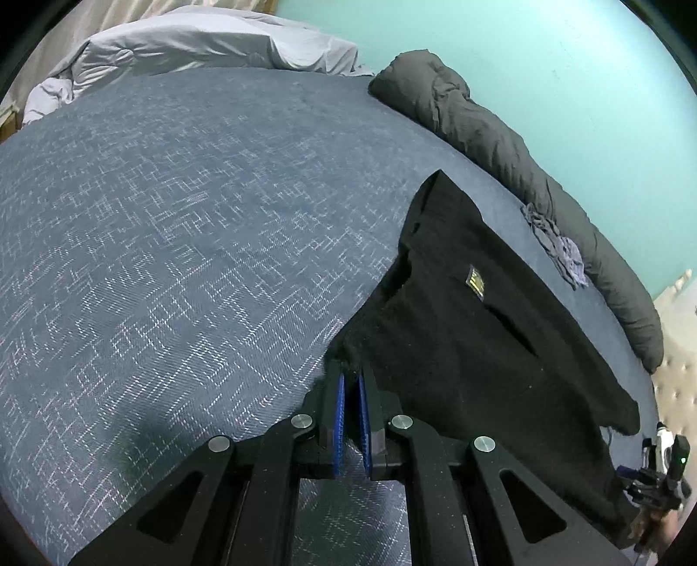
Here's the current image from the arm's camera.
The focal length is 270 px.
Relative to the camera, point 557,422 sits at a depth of 18.3 cm.
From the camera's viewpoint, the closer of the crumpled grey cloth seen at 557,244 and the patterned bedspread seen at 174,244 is the patterned bedspread.
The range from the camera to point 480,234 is 28.5 cm.
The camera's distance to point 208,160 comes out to 19.1 cm.
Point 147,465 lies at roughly 7.1 cm from the camera.
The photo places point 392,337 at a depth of 15.9 cm.
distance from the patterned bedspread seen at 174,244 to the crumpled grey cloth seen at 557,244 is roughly 86.9 cm
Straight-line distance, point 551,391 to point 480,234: 19.5 cm.
